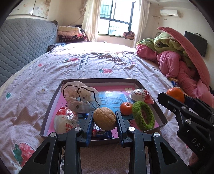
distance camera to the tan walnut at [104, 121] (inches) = 4
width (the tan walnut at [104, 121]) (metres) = 0.03
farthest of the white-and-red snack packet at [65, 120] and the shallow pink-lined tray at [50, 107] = shallow pink-lined tray
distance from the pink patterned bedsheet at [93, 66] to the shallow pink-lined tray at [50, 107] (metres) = 0.34
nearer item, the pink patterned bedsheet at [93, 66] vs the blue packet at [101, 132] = blue packet
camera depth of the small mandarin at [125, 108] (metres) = 0.20
